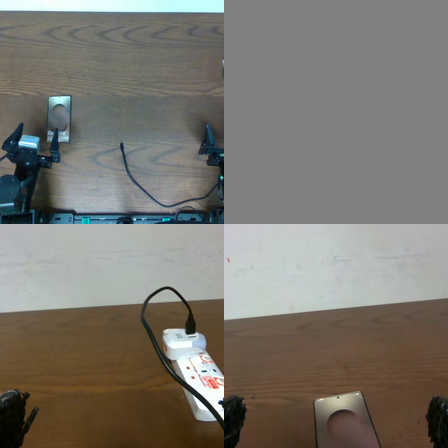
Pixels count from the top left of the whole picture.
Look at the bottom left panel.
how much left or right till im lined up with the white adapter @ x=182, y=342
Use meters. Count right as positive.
0.099
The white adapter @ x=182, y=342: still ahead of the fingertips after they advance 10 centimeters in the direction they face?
Yes.
